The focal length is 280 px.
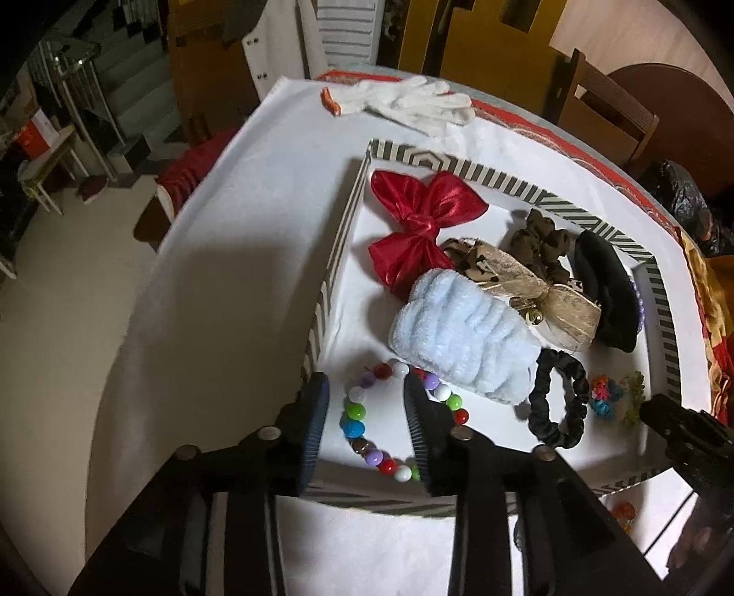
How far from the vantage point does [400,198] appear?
174mm

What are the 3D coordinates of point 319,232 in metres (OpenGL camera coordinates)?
(-0.034, 0.053, -0.190)

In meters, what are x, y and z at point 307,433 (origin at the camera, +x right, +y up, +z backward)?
(-0.019, -0.038, -0.079)

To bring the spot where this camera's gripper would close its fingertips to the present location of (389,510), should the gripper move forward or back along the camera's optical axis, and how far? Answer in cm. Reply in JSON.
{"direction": "back", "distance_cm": 3.1}

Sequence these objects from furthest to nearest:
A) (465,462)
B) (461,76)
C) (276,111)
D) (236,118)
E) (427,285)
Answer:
(236,118) > (461,76) > (276,111) > (427,285) > (465,462)

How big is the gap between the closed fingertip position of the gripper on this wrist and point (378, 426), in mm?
33

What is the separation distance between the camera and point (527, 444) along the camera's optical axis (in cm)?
14.5

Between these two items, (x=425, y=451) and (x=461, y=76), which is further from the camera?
(x=461, y=76)

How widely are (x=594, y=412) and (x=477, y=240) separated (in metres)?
0.164

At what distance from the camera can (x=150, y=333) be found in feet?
0.489

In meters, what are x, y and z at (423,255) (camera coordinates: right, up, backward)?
(0.034, 0.032, -0.167)

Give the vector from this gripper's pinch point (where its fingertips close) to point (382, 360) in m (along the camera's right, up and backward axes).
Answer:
(0.009, 0.005, -0.028)

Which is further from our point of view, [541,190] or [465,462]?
[541,190]

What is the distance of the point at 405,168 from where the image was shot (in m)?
0.201

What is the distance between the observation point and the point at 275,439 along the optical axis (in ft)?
0.244

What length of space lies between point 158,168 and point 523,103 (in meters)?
1.876

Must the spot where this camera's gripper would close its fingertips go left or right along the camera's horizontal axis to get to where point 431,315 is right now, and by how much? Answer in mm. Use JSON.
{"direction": "right", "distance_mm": 30}

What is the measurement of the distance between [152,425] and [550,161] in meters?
0.482

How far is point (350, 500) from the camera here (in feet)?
0.345

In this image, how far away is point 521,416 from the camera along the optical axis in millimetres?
152

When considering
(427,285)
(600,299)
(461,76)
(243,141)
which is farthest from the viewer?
(461,76)

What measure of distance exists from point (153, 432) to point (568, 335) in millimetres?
287

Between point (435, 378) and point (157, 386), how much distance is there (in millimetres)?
172

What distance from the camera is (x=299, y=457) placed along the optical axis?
71mm

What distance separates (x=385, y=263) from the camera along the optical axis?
6.15 inches

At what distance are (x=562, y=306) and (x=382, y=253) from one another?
128mm

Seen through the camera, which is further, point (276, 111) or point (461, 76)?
point (461, 76)
